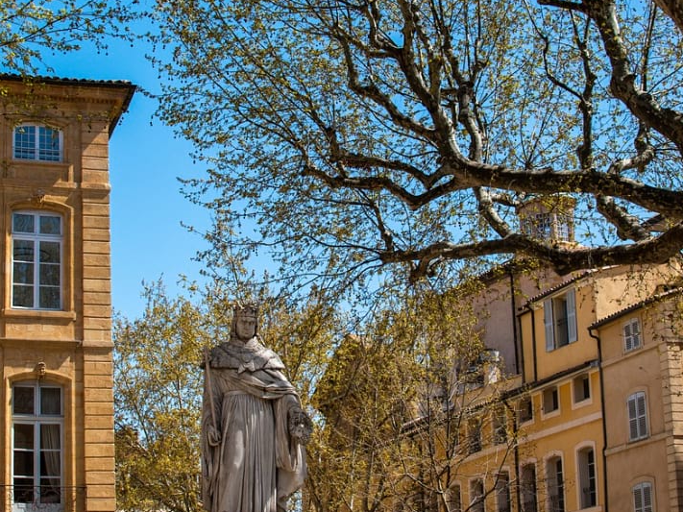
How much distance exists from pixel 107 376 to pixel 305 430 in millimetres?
21069

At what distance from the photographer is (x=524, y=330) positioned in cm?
5115

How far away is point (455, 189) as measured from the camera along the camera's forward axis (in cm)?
1892

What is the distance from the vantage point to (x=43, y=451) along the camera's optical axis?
34.6 meters

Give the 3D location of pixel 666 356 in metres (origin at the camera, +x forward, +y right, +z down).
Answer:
(42.15, 9.19, 2.85)

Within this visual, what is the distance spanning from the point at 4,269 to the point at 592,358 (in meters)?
19.7

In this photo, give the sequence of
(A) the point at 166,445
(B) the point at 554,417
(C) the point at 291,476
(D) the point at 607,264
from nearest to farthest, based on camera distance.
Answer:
(C) the point at 291,476 → (D) the point at 607,264 → (A) the point at 166,445 → (B) the point at 554,417

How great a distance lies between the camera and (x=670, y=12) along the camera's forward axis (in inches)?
641

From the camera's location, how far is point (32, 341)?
35.0m

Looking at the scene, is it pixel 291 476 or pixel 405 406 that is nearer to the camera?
pixel 291 476

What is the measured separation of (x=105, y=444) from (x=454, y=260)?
16.8 metres

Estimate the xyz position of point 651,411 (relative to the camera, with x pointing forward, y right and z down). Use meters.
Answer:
(42.77, 8.91, 4.47)

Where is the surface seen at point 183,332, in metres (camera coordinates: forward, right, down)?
(40.64, -4.33, 2.11)

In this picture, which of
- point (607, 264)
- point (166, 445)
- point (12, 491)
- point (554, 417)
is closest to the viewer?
point (607, 264)

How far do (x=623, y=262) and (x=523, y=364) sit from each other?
111 ft

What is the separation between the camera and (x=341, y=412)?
119 ft

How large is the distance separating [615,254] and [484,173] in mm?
1830

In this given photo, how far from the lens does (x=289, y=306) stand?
1991cm

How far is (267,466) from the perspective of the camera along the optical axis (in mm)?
14846

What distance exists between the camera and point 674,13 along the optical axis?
16.2 m

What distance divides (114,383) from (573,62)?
24093mm

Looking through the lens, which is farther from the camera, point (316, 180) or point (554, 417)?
point (554, 417)

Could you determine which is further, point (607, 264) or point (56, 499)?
point (56, 499)
